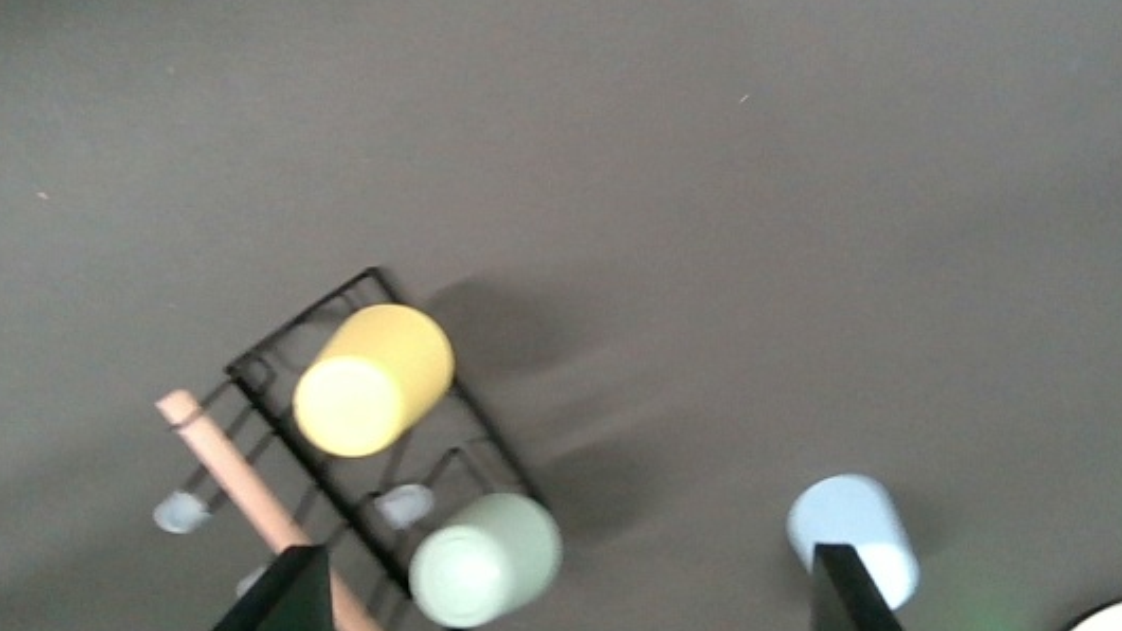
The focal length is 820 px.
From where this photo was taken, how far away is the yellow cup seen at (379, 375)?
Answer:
43.7 cm
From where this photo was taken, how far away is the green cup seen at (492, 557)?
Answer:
46.2 cm
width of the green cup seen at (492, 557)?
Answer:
6.6 cm
